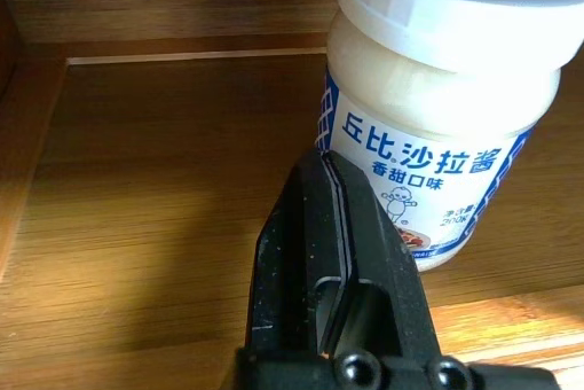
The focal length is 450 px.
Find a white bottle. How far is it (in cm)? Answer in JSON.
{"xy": [467, 6], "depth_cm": 8.0}
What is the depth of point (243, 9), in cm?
23.6
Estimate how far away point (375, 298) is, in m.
0.07
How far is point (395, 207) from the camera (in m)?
0.11
